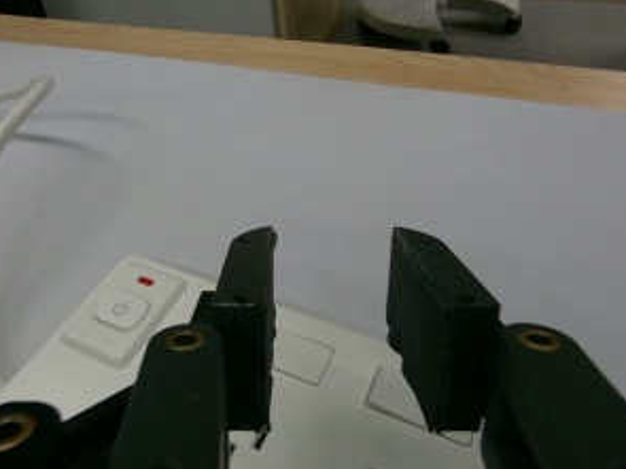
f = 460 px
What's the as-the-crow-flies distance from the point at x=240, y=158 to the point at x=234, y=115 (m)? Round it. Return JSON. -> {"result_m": 0.05}
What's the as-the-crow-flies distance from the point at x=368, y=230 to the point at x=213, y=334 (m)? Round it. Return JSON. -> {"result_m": 0.15}
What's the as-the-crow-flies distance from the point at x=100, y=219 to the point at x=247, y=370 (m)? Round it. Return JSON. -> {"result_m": 0.18}
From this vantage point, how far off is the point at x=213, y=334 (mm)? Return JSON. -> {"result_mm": 70}
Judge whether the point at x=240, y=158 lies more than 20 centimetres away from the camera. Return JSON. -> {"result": true}
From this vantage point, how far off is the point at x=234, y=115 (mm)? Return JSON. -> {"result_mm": 290}
